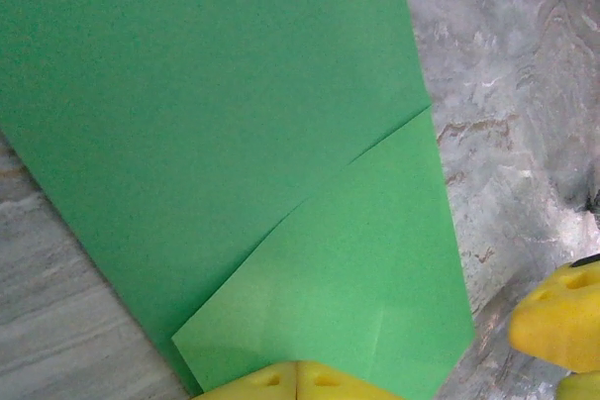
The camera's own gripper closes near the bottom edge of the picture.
**Question:** What direction, left or right, puts the gripper in line with the green paper at pixel (x=352, y=287)? Tell me briefly.
**Answer:** That's right.

**Question:** how far away is the green paper at pixel (x=352, y=287) from the camera in this shot
Tell me briefly.
**Answer:** 10.4 centimetres, roughly.

**Question:** What's the vertical misalignment between the gripper heading and the green paper at pixel (x=352, y=287), seen in the wrist cam? Tell me briefly.
**Answer:** It's 1.5 centimetres up.

